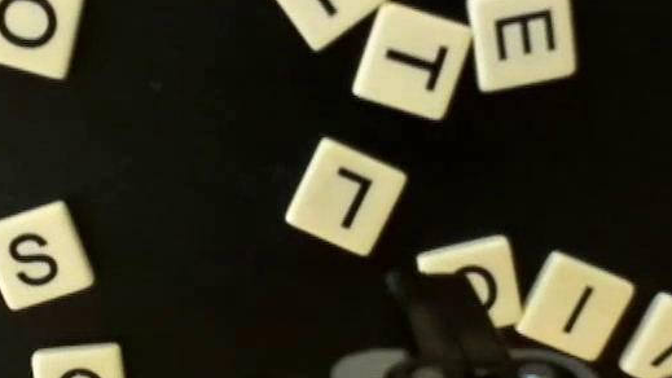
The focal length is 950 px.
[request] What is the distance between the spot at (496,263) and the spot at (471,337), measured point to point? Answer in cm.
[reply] My estimate is 5.7 cm.
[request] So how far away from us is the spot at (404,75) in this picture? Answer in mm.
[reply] 187 mm from the camera.
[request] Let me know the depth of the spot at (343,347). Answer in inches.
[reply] It's about 7.9 in away.
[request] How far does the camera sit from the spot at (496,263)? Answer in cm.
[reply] It's about 19.8 cm away.
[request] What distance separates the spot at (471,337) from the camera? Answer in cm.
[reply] Close to 14.4 cm.
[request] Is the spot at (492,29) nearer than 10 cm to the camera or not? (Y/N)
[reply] N
